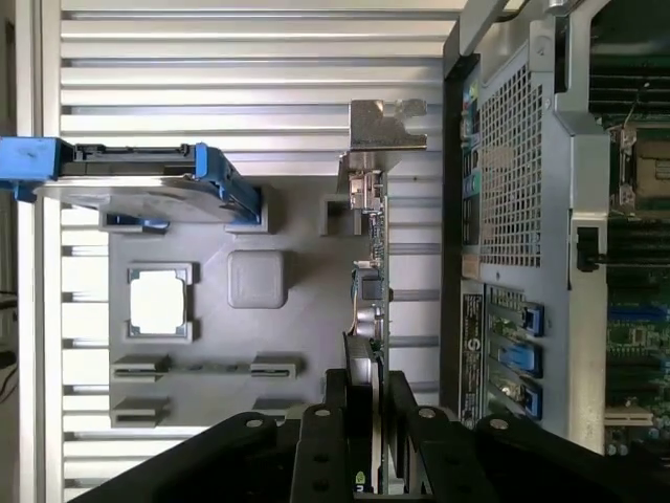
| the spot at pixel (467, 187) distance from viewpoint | 32 cm |
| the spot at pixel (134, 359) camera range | 33 cm |
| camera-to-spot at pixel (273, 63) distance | 35 cm |
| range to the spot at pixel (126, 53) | 35 cm |
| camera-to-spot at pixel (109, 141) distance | 35 cm |
